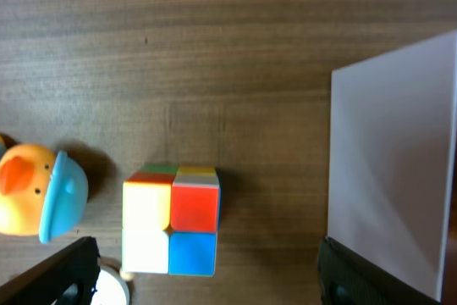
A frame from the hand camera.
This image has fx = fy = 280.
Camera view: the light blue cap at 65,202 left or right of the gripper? Left!
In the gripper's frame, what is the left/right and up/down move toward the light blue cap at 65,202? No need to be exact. Move the gripper 8 cm to the left and 2 cm down.
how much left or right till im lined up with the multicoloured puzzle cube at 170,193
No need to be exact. Roughly 2 cm to the left.
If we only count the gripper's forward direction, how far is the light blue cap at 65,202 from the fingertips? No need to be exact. Approximately 6 cm.
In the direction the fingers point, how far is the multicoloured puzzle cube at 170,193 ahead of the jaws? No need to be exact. Still 5 cm.
